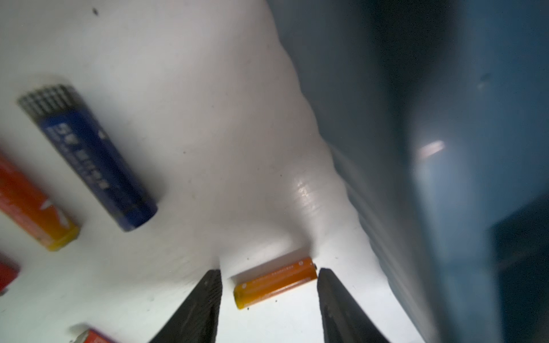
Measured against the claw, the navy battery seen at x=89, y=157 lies left.
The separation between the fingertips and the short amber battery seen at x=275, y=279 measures 0.006 meters.
